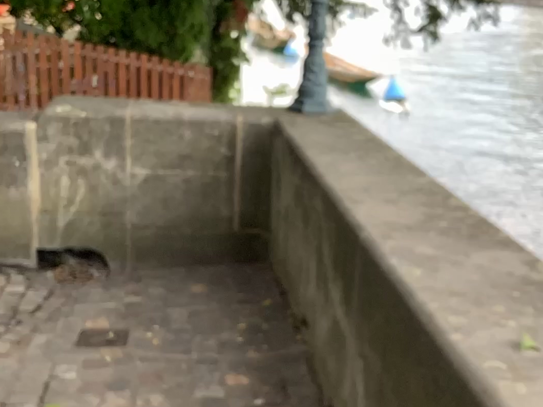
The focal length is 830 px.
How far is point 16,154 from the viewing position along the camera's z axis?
4.12m

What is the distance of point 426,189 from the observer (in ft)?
9.77

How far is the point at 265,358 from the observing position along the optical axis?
3247 millimetres

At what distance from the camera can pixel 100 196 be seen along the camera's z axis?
4.25 metres

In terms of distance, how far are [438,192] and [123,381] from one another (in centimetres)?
132

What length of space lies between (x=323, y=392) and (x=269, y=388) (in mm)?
198

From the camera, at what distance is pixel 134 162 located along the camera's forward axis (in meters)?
4.24

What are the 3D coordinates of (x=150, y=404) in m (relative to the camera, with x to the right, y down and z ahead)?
(-0.42, 0.69, 2.81)

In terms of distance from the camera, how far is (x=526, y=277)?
6.73ft

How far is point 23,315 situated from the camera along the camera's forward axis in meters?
3.60

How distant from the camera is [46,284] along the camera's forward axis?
13.2 ft

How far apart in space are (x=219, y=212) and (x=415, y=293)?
2524 millimetres

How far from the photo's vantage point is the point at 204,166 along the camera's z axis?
169 inches

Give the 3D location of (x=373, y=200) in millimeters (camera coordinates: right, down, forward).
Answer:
(329, -9, 2682)

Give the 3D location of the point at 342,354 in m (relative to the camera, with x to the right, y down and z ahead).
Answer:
(0.23, 0.48, 2.61)
